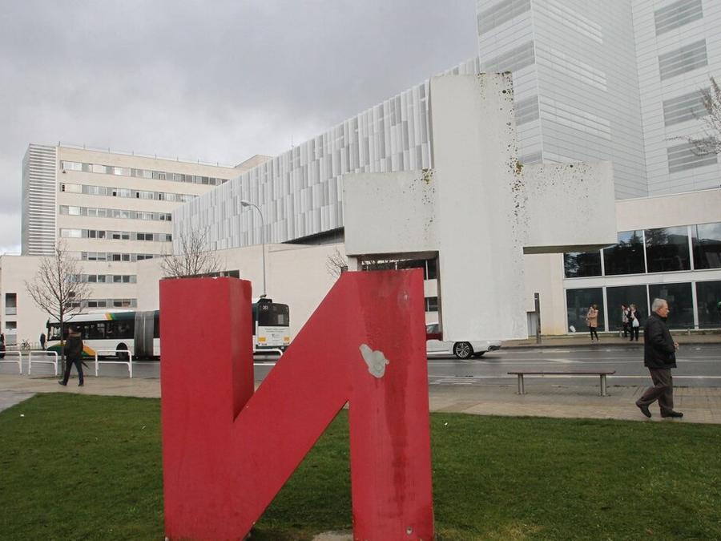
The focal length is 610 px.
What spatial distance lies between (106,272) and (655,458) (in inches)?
2964

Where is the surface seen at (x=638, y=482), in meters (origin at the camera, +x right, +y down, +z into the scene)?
(2.41, 1.83, 5.25)

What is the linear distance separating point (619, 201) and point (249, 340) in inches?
1296

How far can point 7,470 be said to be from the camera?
681 cm

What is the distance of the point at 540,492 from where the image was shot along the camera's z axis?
505 cm

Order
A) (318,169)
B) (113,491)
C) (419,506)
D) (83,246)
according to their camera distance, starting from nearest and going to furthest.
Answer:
1. (419,506)
2. (113,491)
3. (318,169)
4. (83,246)

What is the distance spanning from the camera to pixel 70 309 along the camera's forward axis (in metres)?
49.1

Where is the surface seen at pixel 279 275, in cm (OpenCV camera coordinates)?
(-642, 39, 4851)

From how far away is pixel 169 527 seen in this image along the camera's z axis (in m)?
4.16

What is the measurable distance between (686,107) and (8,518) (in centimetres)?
5429

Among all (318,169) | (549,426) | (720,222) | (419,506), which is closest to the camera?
(419,506)

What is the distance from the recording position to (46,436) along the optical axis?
9.03 meters

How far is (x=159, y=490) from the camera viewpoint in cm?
568

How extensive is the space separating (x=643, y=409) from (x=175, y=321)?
23.9ft

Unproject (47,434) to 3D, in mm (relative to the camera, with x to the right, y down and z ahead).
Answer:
(-4740, 2477, 9242)

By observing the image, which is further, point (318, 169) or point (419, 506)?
point (318, 169)

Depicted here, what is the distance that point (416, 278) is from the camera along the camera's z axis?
392 centimetres

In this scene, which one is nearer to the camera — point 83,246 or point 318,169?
point 318,169

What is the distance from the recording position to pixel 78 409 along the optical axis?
12.0 meters

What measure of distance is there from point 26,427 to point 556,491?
28.3 feet

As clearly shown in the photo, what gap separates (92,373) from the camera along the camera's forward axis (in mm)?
24837

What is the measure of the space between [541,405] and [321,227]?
153ft

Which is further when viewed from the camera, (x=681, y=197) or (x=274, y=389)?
(x=681, y=197)
